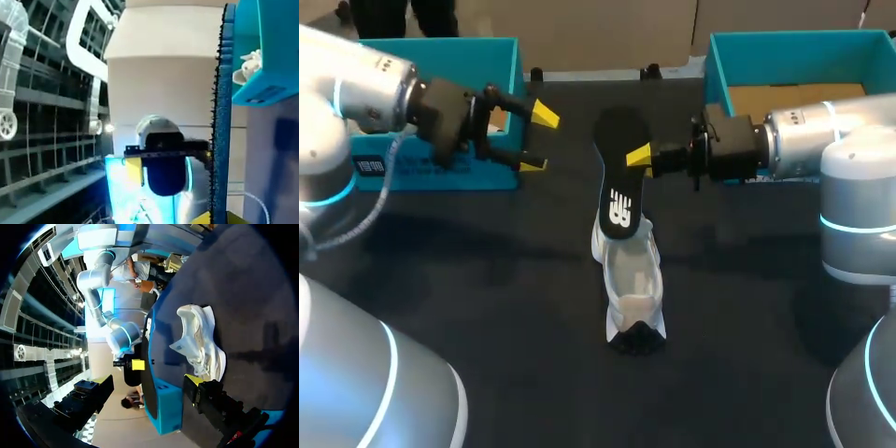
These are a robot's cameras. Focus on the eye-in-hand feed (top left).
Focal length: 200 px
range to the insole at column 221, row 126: 0.08 m
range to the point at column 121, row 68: 1.82 m
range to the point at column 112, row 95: 1.95 m
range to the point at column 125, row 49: 1.76 m
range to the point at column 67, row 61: 5.77 m
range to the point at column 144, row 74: 1.79 m
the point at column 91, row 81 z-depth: 6.94 m
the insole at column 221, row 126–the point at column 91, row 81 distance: 7.30 m
